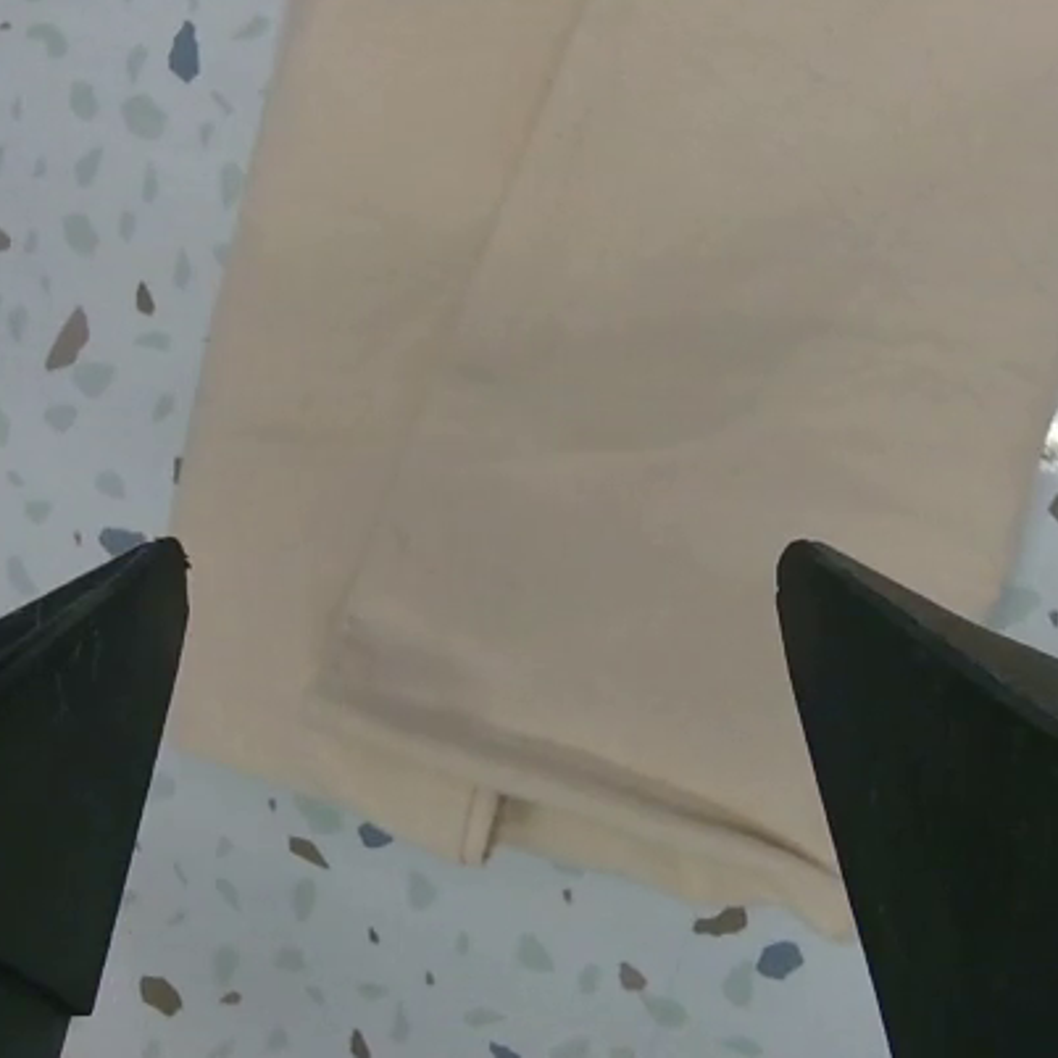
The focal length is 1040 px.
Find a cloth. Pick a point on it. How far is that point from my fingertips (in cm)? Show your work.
Where the fingertips would meet: at (479, 567), depth ~ 14.9 cm
Cloth: at (788, 280), depth ~ 28.8 cm
Forward = object depth - fingertip depth = 28.8 - 14.9 = 13.9 cm
Right of the fingertips ~ 8.5 cm
Down from the fingertips ~ -6.3 cm
Straight-line distance = sqrt(forward**2 + right**2 + down**2) = sqrt(13.9**2 + 8.5**2 + (-6.3)**2) = 17.5 cm
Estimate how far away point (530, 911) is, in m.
0.365
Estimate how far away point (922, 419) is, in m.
0.295
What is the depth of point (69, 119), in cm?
39.1
